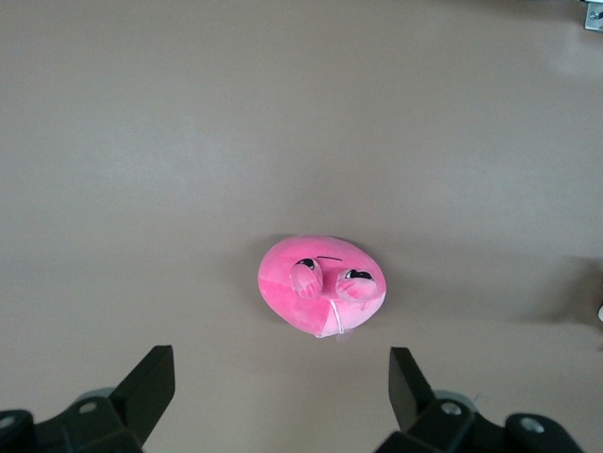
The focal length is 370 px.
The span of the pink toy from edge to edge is 16.7 centimeters.
